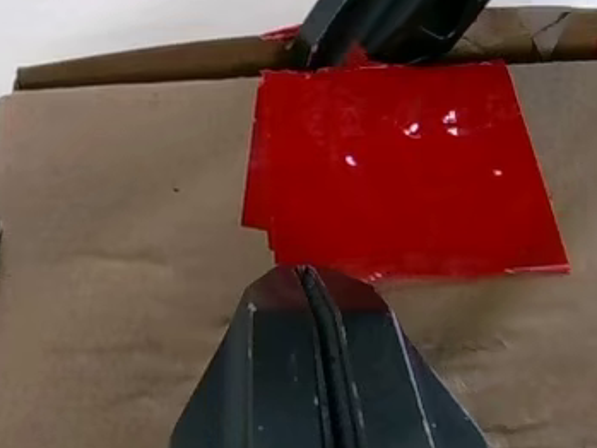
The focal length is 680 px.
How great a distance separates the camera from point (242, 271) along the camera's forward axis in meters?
0.11

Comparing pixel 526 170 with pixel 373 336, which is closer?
pixel 373 336

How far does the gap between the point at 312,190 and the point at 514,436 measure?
4.9cm

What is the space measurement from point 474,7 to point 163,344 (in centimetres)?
8.4

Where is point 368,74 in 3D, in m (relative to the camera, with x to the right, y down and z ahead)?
(0.013, -0.028, 0.126)

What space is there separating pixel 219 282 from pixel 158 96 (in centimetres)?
4.0

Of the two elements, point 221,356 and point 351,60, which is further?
point 351,60

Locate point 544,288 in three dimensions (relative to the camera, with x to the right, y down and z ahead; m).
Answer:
(0.038, 0.010, 0.106)

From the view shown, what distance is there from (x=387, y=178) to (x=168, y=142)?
3.9 cm

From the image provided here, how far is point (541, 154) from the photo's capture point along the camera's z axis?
11.9 centimetres

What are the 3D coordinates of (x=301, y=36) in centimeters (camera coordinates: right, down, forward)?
(0.1, -3.6, 13.1)

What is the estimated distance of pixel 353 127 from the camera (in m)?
0.12

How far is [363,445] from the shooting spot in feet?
0.20

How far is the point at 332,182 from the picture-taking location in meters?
0.12

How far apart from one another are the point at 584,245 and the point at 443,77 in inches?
1.56

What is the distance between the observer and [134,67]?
130mm

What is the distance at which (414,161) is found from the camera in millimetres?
118

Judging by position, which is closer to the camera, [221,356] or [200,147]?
[221,356]

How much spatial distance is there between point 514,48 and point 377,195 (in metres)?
0.05

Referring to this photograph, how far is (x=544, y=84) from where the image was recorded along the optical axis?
127mm

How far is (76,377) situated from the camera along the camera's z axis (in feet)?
0.32
